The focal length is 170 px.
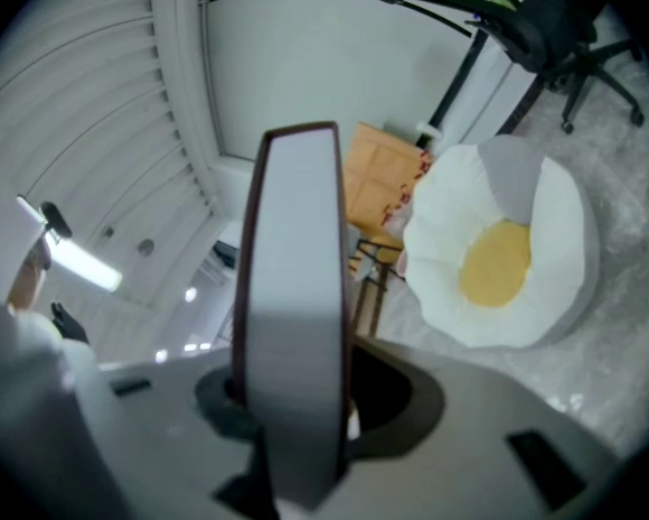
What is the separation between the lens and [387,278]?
6.502 feet

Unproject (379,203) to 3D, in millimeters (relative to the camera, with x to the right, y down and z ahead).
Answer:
(507, -511, 1452)

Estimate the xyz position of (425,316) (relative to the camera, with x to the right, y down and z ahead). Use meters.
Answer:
(0.483, 0.271, 0.724)

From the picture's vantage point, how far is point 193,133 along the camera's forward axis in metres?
1.224

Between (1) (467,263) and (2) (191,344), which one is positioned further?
(2) (191,344)

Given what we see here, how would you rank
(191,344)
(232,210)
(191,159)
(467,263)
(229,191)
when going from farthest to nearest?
1. (191,344)
2. (232,210)
3. (229,191)
4. (191,159)
5. (467,263)

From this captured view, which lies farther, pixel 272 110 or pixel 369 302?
pixel 369 302

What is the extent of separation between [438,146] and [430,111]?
10.62 inches

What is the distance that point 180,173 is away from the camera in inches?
59.25

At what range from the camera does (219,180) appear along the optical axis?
6.275 ft

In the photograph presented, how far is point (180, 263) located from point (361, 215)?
2.625 meters

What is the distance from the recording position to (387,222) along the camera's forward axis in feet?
4.391

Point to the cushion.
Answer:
[525,197]

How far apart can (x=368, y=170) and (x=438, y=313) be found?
3.645ft

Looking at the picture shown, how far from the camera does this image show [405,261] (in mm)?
1293

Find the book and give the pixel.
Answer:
(295,298)

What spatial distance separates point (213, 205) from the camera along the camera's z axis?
7.545 ft

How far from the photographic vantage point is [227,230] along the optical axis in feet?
10.129

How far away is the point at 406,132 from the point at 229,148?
1.930 metres
